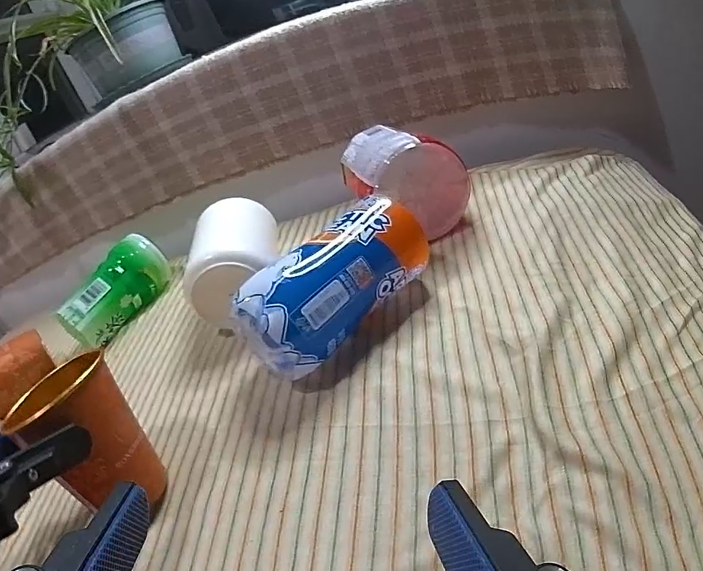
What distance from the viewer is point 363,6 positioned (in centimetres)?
36.4

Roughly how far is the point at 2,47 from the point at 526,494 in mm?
1219

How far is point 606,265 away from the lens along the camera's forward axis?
0.867ft

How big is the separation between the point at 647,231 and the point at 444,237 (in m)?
0.164

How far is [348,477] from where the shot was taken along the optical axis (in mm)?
203

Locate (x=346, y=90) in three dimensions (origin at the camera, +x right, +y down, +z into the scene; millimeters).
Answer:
(0, -192, 409)

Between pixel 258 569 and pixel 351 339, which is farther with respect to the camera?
pixel 351 339

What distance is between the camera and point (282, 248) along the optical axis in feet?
1.383

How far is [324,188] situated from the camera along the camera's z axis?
47.1 cm

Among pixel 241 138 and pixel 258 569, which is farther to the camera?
pixel 241 138

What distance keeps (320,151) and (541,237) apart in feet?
0.792

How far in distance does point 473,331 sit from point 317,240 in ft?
0.355

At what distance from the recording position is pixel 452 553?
0.090 meters

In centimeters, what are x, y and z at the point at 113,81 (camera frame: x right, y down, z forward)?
(-28.9, -28.0, 47.7)

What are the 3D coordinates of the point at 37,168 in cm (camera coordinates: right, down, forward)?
(-37.0, -16.3, 43.5)

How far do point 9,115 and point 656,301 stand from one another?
2.091 feet

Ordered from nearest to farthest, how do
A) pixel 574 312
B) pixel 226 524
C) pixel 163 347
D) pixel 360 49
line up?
pixel 226 524 → pixel 574 312 → pixel 163 347 → pixel 360 49

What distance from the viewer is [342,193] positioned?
0.474 metres

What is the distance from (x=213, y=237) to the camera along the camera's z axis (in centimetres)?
31.4

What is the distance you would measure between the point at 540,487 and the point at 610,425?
4.6cm

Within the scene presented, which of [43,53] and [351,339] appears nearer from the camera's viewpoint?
[351,339]

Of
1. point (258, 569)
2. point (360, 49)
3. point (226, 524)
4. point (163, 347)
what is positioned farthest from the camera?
point (360, 49)

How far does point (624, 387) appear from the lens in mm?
190
